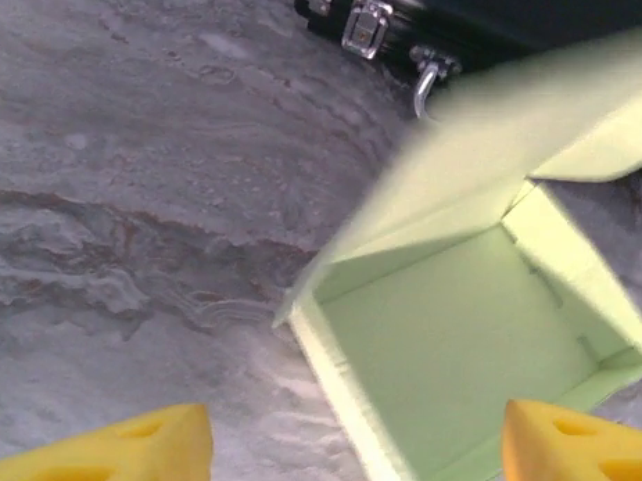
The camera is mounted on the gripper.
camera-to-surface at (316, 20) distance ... 35.5 centimetres.
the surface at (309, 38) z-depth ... 37.4 centimetres.
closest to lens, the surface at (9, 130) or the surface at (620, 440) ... The surface at (620, 440).
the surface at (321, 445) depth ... 25.1 centimetres.
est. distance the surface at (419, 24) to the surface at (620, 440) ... 30.7 centimetres.
